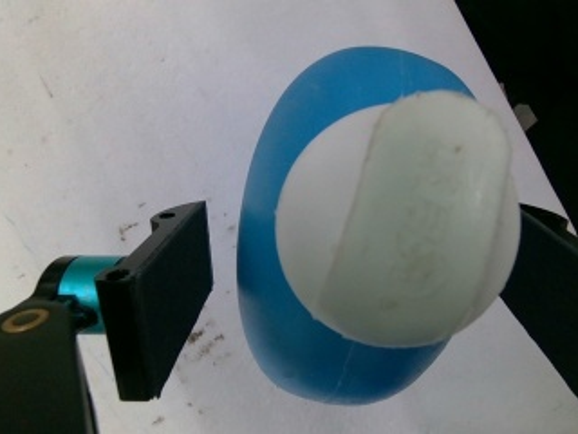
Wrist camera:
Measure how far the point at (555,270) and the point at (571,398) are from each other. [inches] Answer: Roughly 8.9 in.
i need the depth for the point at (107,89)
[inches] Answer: Roughly 9.6 in.
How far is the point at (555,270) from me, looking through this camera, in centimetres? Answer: Roughly 8.0 cm.
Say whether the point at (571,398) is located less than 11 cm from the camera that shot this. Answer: No.
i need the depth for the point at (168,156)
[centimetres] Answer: Roughly 24.5 cm.
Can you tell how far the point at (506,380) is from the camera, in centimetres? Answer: Roughly 23.9 cm.
